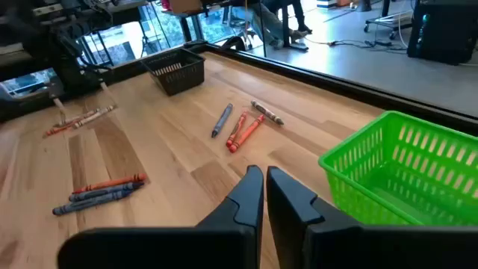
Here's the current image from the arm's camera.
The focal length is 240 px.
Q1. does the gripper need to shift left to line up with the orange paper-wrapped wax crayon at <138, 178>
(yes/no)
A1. Yes

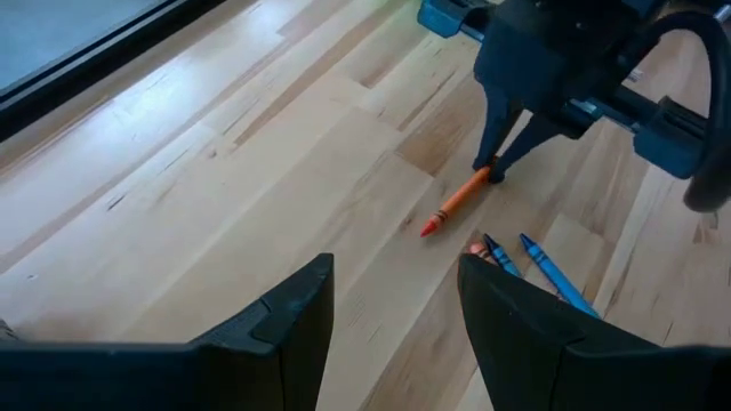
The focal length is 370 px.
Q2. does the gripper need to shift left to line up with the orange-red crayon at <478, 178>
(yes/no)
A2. No

